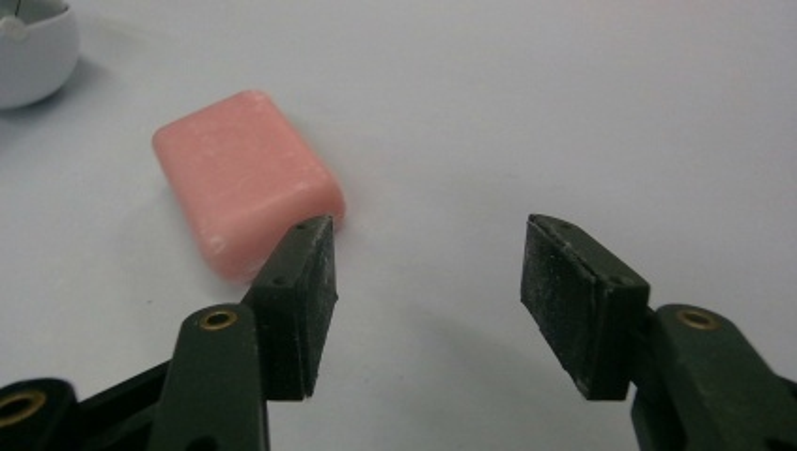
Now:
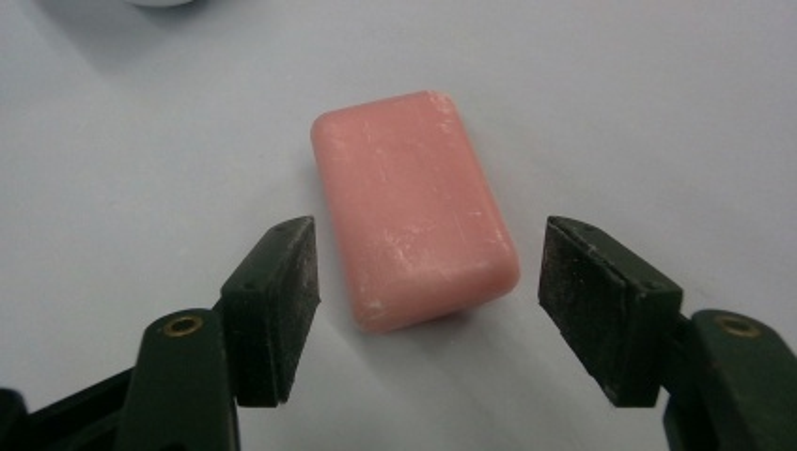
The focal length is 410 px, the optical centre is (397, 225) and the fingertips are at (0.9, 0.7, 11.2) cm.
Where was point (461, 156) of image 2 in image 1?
[273, 123]
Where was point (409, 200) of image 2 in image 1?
[233, 162]
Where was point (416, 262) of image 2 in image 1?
[244, 201]
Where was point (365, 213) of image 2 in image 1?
[199, 181]
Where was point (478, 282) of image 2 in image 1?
[301, 201]
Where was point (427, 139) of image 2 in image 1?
[244, 119]
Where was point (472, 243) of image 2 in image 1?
[288, 174]
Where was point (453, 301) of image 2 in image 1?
[285, 222]
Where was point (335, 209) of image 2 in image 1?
[175, 186]
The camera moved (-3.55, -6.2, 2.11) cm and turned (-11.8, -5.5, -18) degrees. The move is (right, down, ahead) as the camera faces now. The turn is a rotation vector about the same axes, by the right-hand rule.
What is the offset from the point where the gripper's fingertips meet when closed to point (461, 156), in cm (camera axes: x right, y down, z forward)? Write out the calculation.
In image 1: (273, 123)
Lens distortion: small
Corrected for the turn = (273, 123) rotated by (11.8, 5.5, 18) degrees = (359, 1)
Parallax in y = 1 - 156 = -155 px
Pixels from centre = 1 - 225 = -224 px
Depth = (focal length × move down - pixels from centre × move ahead) / parallax = (410 × (-6.2) - (-224) × 2.11) / (-155) = (-2542 - (-472.64)) / (-155) = -2069.36 / (-155) = 13.4 cm
Right of the camera = (x - centre x) × depth / focal length = (461 - 397) × 13.4 / 410 = 2.1 cm
Down from the camera = (y - centre y) × depth / focal length = (156 - 225) × 13.4 / 410 = -2.3 cm
Offset = (right, down, depth) - fingertips = (2.1, -2.3, 13.4) - (0.9, 0.7, 11.2) = (1.2, -3.0, 2.2) cm
Between the fingers? no
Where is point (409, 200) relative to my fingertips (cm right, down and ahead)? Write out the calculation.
In image 1: (233, 162)
Lens distortion: small
Corrected for the turn = (233, 162) rotated by (11.8, 5.5, 18) degrees = (309, 32)
Parallax in y = 32 - 200 = -168 px
Pixels from centre = 32 - 225 = -193 px
Depth = (focal length × move down - pixels from centre × move ahead) / parallax = (410 × (-6.2) - (-193) × 2.11) / (-168) = (-2542 - (-407.23)) / (-168) = -2134.77 / (-168) = 12.7 cm
Right of the camera = (x - centre x) × depth / focal length = (409 - 397) × 12.7 / 410 = 0.4 cm
Down from the camera = (y - centre y) × depth / focal length = (200 - 225) × 12.7 / 410 = -0.8 cm
Offset = (right, down, depth) - fingertips = (0.4, -0.8, 12.7) - (0.9, 0.7, 11.2) = (-0.5, -1.5, 1.5) cm
Between the fingers? no
